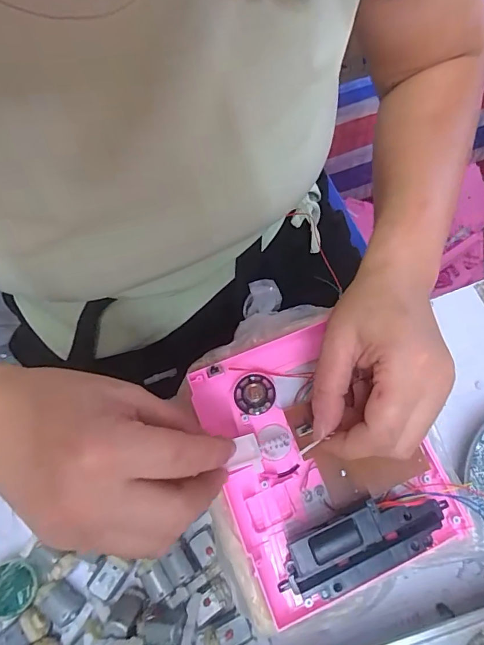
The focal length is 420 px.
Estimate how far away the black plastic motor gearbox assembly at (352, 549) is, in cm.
24.6
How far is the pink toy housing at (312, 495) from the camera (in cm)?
27.3
